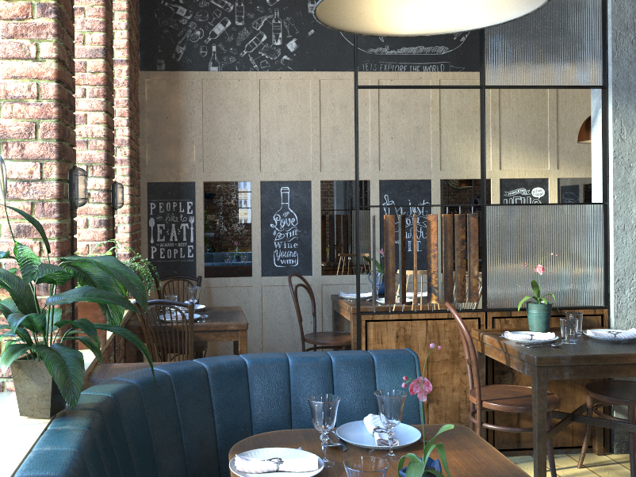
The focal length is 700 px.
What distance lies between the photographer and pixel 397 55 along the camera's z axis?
574 centimetres

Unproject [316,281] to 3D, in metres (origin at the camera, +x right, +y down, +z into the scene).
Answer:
(-0.02, 0.35, 5.67)

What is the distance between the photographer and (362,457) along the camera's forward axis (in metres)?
1.59

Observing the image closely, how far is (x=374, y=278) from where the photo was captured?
3.92m

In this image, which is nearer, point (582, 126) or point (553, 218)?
point (553, 218)

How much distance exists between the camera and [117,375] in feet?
8.52

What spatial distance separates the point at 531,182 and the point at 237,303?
2.62 m

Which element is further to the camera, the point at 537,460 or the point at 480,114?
the point at 480,114

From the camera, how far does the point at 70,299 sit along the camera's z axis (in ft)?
6.12

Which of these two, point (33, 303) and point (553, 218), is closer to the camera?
point (33, 303)

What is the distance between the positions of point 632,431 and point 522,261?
1.03 meters

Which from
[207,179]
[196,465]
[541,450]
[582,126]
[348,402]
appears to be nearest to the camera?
[196,465]

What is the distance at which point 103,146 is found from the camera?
3415 mm

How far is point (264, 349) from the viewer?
563 cm

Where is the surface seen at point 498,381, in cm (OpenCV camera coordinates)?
(101, 80, 408)

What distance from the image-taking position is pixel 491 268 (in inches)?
161

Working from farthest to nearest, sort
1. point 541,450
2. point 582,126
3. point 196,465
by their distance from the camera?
point 582,126 > point 541,450 > point 196,465

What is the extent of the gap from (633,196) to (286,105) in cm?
262

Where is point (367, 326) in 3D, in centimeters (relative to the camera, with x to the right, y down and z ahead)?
(27, 49, 394)

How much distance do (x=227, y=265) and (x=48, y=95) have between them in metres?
3.41

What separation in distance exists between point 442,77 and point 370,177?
101 cm

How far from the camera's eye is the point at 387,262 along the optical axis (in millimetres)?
3956

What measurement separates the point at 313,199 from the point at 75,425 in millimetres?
3903
